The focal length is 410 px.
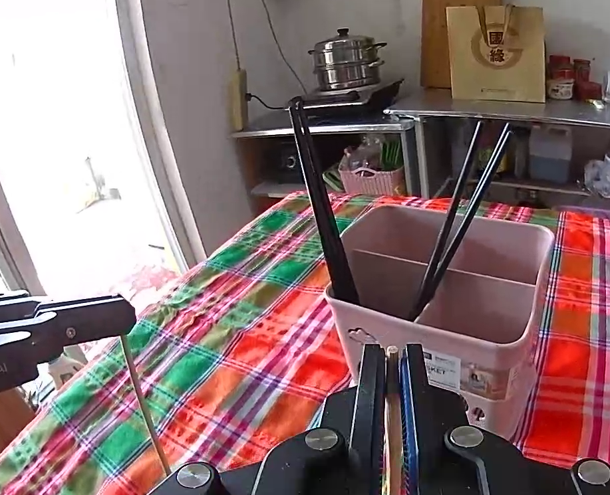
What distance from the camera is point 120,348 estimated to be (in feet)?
1.545

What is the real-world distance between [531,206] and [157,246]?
189.9 centimetres

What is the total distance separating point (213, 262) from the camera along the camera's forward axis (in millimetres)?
598

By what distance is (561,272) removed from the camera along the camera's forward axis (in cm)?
40.2

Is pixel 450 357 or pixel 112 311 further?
pixel 450 357

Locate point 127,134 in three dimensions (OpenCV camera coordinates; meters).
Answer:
(-0.688, -0.418, 1.412)

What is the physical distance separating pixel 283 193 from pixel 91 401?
1.284 metres

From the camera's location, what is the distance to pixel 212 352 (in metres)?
0.428

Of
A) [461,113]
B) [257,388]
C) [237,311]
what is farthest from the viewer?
[461,113]

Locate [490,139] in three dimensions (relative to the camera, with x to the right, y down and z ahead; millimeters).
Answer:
(661, -403, 1344)

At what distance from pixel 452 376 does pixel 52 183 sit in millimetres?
3830

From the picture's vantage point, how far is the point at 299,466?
2.71 inches

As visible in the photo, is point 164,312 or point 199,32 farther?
point 199,32

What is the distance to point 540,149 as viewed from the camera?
1.248 metres

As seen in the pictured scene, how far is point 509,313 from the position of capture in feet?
0.802

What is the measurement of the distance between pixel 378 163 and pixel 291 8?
3.016 feet

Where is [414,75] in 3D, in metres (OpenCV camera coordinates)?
(0.416, -0.701, 1.510)

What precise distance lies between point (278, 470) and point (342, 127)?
4.193ft

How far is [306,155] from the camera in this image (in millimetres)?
277

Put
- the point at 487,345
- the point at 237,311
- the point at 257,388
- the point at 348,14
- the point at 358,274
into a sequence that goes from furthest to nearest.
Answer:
1. the point at 348,14
2. the point at 237,311
3. the point at 257,388
4. the point at 358,274
5. the point at 487,345

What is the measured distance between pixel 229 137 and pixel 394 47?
751mm

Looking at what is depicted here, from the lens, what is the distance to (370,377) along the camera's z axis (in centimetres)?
10.1

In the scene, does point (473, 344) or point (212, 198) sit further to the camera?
point (212, 198)
